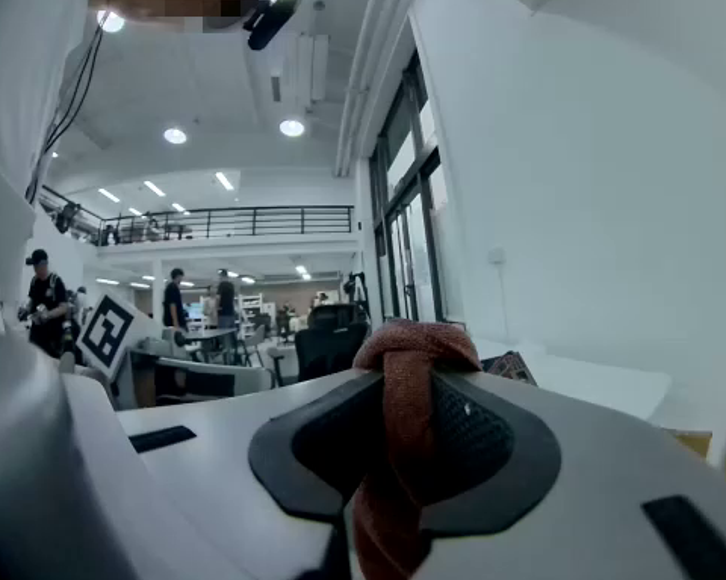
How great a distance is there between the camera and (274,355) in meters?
1.682

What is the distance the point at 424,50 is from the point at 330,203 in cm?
463.4

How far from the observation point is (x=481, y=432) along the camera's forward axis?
69 millimetres

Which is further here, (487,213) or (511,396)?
(487,213)

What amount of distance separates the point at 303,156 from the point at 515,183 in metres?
5.921

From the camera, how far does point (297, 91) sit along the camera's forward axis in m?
3.670

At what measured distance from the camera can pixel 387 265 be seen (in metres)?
4.333

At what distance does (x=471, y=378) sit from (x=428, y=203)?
2.792 m

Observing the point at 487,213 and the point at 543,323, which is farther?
the point at 487,213

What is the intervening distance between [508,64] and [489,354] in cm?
157.5

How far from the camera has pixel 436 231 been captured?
2517 mm

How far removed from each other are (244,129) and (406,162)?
4139 mm

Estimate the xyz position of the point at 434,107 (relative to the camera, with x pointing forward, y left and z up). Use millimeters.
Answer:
(1523, -571, 1574)

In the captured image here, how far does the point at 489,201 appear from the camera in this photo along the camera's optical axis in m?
1.122

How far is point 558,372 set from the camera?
0.572 meters

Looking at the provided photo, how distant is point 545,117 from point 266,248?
5.862 meters

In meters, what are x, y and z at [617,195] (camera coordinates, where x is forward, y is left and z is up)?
(0.425, -0.838, 0.287)

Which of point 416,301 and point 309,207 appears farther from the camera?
point 309,207

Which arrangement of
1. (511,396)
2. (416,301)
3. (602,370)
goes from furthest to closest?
(416,301), (602,370), (511,396)

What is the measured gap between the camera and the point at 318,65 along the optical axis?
10.256ft

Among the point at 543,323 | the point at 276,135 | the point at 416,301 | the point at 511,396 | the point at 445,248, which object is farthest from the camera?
the point at 276,135

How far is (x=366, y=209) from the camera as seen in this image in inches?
205.24

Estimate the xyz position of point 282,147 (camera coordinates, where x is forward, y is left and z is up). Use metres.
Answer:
(5.140, 2.215, 3.551)
